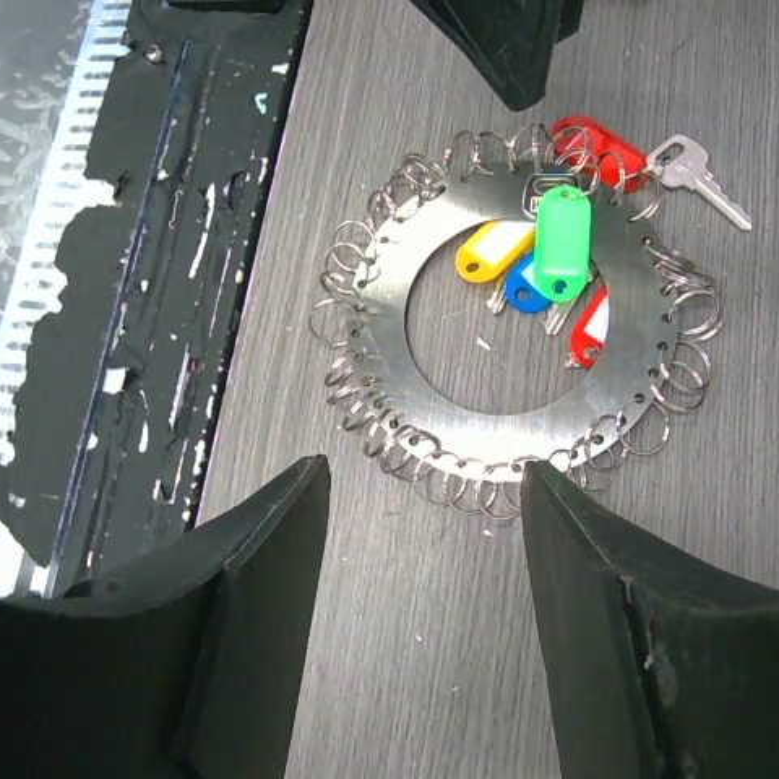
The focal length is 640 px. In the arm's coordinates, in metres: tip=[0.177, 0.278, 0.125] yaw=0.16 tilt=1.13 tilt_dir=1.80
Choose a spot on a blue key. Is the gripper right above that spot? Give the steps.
Blue key: pixel (526, 299)
Where the gripper would land: (467, 510)
Offset right in the image ≈ 0.027 m
Offset up in the image ≈ 0.089 m
Image right, in the arm's axes = (cos(yaw), sin(yaw)) = (cos(0.16), sin(0.16)) = (0.987, 0.159)
Image up, in the arm's axes = (-sin(yaw), cos(yaw)) = (-0.159, 0.987)
Move = offset right × image right + offset up × image up = 0.027 × (0.987, 0.159) + 0.089 × (-0.159, 0.987) = (0.012, 0.092) m
Goal = tip + move = (0.177, 0.278) + (0.012, 0.092) = (0.189, 0.370) m
Distance to move = √(0.012² + 0.092²) = 0.093 m
Lined up (within 0.02 m)? 0.093 ≥ 0.02, so no
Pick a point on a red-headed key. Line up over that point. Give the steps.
Red-headed key: pixel (591, 328)
Where the gripper would land: (467, 510)
Offset right in the image ≈ 0.053 m
Offset up in the image ≈ 0.073 m
Image right, in the arm's axes = (cos(yaw), sin(yaw)) = (cos(0.16), sin(0.16)) = (0.987, 0.159)
Image up, in the arm's axes = (-sin(yaw), cos(yaw)) = (-0.159, 0.987)
Move = offset right × image right + offset up × image up = 0.053 × (0.987, 0.159) + 0.073 × (-0.159, 0.987) = (0.041, 0.080) m
Goal = tip + move = (0.177, 0.278) + (0.041, 0.080) = (0.218, 0.358) m
Distance to move = √(0.041² + 0.080²) = 0.090 m
Lined up before moving (within 0.02 m)? 0.090 ≥ 0.02, so no
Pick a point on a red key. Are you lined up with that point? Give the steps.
Red key: pixel (606, 142)
Where the gripper would land: (467, 510)
Offset right in the image ≈ 0.064 m
Offset up in the image ≈ 0.160 m
Image right, in the arm's axes = (cos(yaw), sin(yaw)) = (cos(0.16), sin(0.16)) = (0.987, 0.159)
Image up, in the arm's axes = (-sin(yaw), cos(yaw)) = (-0.159, 0.987)
Move = offset right × image right + offset up × image up = 0.064 × (0.987, 0.159) + 0.160 × (-0.159, 0.987) = (0.038, 0.168) m
Goal = tip + move = (0.177, 0.278) + (0.038, 0.168) = (0.215, 0.446) m
Distance to move = √(0.038² + 0.168²) = 0.172 m
Lined up (within 0.02 m)? 0.172 ≥ 0.02, so no
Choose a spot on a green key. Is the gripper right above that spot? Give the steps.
Green key: pixel (562, 218)
Where the gripper would land: (467, 510)
Offset right in the image ≈ 0.043 m
Offset up in the image ≈ 0.119 m
Image right, in the arm's axes = (cos(yaw), sin(yaw)) = (cos(0.16), sin(0.16)) = (0.987, 0.159)
Image up, in the arm's axes = (-sin(yaw), cos(yaw)) = (-0.159, 0.987)
Move = offset right × image right + offset up × image up = 0.043 × (0.987, 0.159) + 0.119 × (-0.159, 0.987) = (0.024, 0.124) m
Goal = tip + move = (0.177, 0.278) + (0.024, 0.124) = (0.201, 0.402) m
Distance to move = √(0.024² + 0.124²) = 0.126 m
Lined up (within 0.02 m)? 0.126 ≥ 0.02, so no
